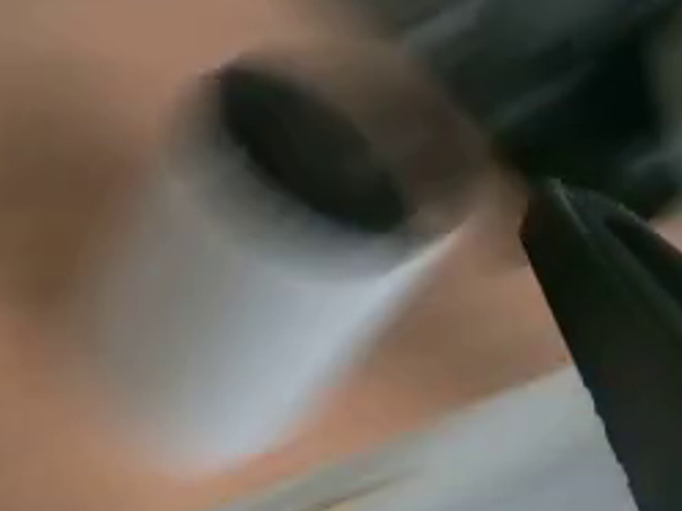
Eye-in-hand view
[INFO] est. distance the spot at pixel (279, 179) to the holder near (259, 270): 5 centimeters
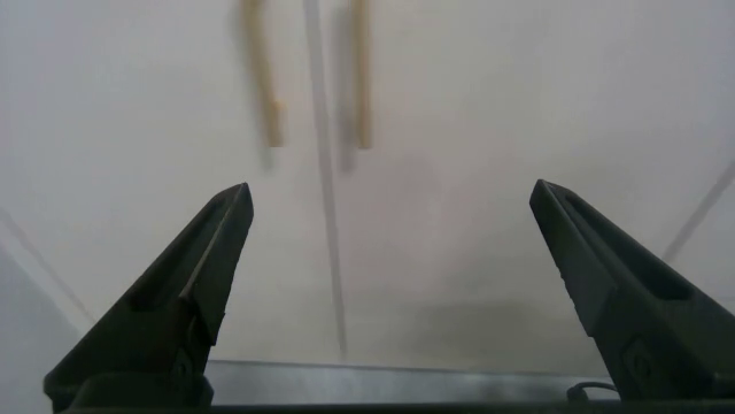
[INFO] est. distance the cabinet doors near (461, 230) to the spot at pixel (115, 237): 40 centimeters
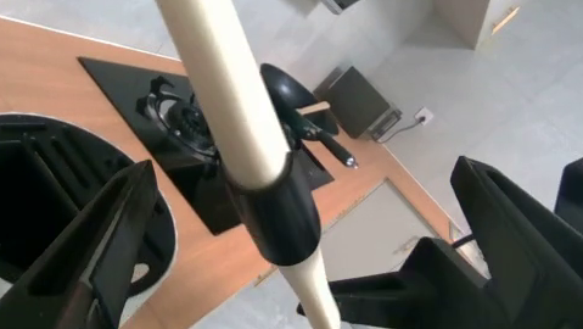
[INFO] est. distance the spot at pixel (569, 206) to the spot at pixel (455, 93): 207 centimeters
